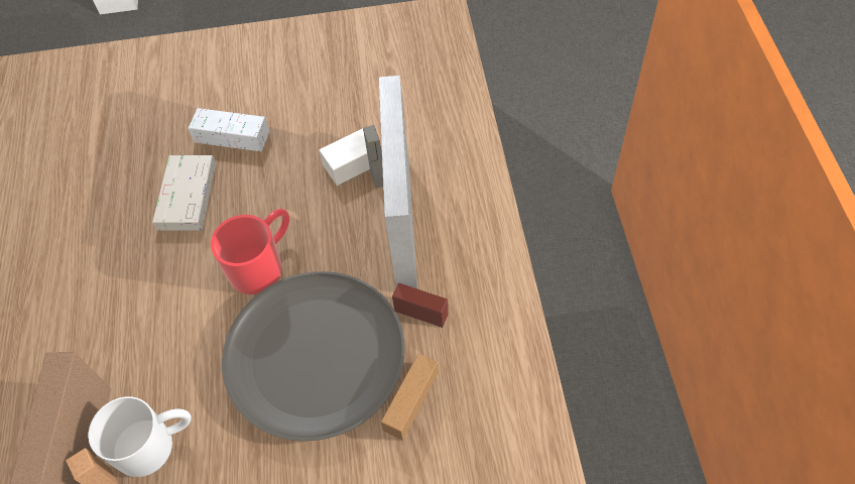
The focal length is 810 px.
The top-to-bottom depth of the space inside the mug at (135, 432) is 67 millimetres.
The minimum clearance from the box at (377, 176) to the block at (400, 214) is 7 millimetres.
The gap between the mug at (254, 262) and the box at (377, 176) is 130 millimetres.
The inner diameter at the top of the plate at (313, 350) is 219 millimetres.
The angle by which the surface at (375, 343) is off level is 4 degrees.
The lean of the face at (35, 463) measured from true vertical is 90 degrees.
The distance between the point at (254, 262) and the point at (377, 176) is 222 millimetres.
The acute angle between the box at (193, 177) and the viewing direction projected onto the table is 6 degrees.
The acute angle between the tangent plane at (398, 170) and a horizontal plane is 0 degrees.
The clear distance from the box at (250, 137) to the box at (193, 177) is 32 millimetres.
